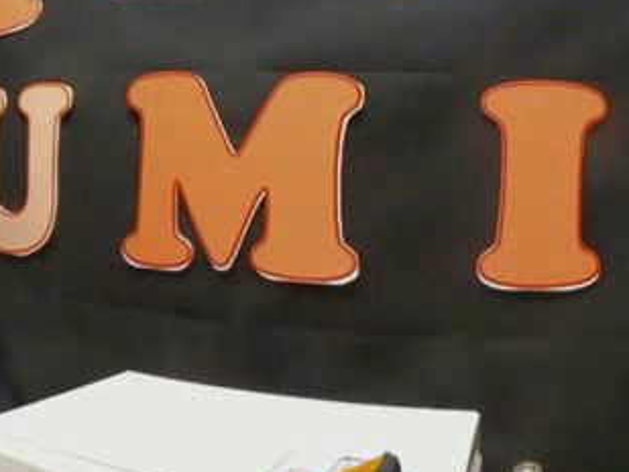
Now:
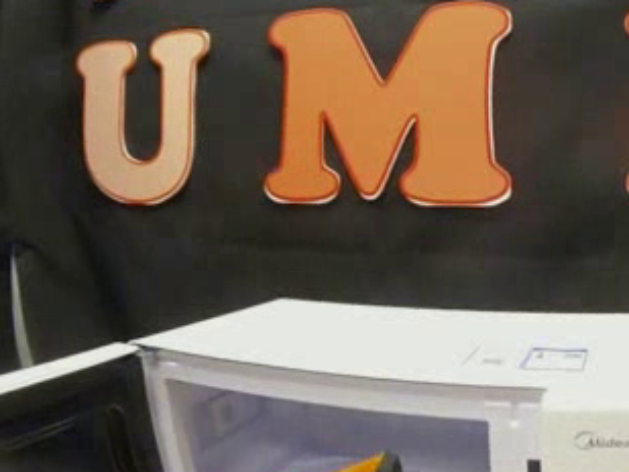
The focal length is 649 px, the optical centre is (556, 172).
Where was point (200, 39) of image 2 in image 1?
[63, 93]
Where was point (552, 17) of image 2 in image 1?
[407, 92]
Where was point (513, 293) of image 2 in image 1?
[359, 371]
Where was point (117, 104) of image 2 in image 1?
out of view
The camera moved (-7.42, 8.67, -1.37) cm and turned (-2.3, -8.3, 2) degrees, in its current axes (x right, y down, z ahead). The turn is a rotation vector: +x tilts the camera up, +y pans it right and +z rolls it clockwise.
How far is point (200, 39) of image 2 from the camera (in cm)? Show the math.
Match in image 1: (63, 93)
Lens distortion: too large to triangulate
Depth ≈ 87.1 cm
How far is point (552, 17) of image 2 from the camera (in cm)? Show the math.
Match in image 1: (407, 92)
Lens distortion: too large to triangulate
Depth ≈ 85.4 cm
